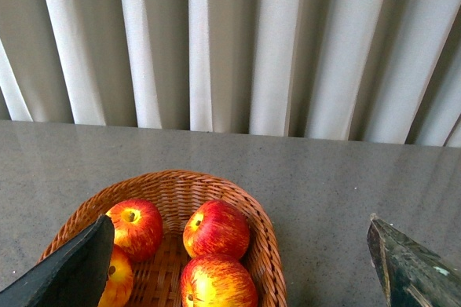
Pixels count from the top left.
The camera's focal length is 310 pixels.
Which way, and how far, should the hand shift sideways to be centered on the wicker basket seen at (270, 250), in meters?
From here, 0.054 m to the right.
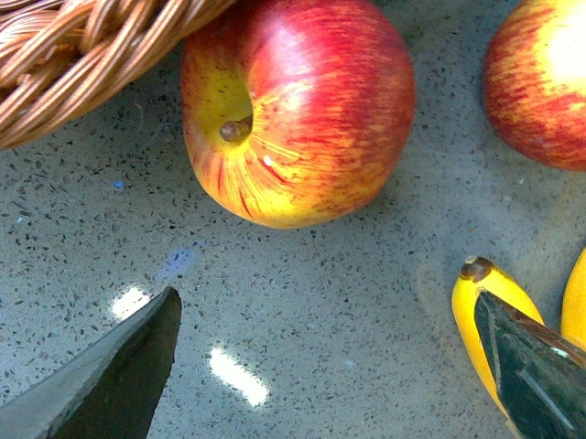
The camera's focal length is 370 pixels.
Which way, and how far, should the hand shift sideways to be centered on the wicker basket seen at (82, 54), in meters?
From here, 0.052 m to the left.
